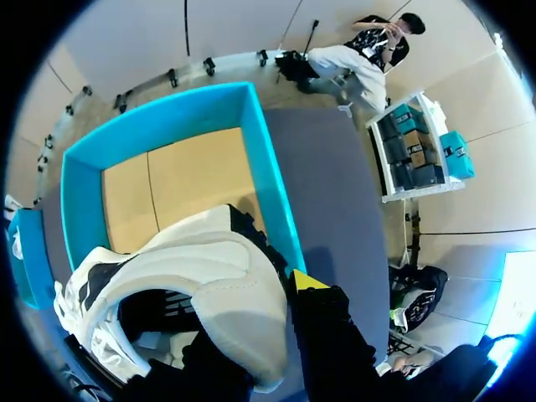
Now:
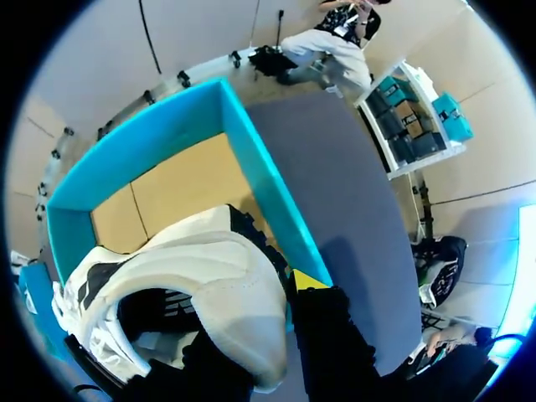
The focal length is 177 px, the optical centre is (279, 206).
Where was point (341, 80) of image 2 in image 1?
[357, 99]
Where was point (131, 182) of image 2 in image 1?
[148, 152]
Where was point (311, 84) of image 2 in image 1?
[329, 97]
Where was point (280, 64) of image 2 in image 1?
[304, 72]
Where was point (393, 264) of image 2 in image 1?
[367, 275]
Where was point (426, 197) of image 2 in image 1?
[417, 226]
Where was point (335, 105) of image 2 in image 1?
[344, 123]
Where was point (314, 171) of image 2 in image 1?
[310, 177]
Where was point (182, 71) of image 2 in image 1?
[209, 58]
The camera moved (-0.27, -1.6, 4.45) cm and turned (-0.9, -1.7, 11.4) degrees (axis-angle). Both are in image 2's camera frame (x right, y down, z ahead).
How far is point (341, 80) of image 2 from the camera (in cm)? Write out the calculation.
Same point in image 1: (357, 99)
Lens distortion: too large to triangulate
Estimated depth: about 102.2 cm
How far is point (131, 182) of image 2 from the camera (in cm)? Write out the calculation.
Same point in image 1: (148, 152)
Lens distortion: too large to triangulate
Estimated depth: about 24.5 cm
